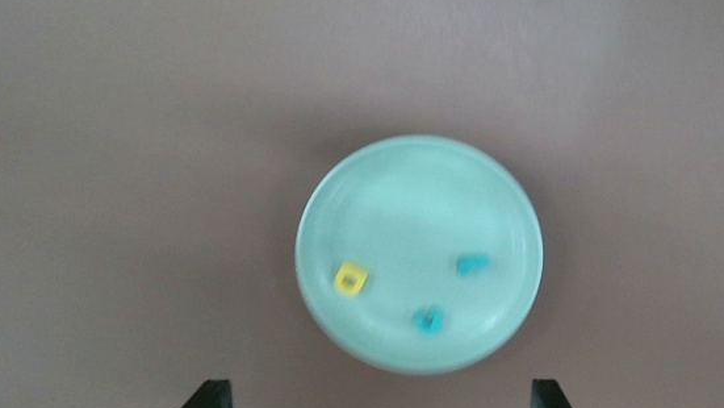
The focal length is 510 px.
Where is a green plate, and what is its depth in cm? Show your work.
Pixel: (418, 212)
Endpoints: (296, 254), (542, 254)
Size in the image = 542 − 296 = 246 px
Physical size ≈ 19.5 cm
Depth = focal length × physical size ÷ size in the image = 510 × 19.5 ÷ 246 = 40.4 cm
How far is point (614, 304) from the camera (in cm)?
43.3
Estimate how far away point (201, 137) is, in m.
0.41
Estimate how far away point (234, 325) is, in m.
0.45
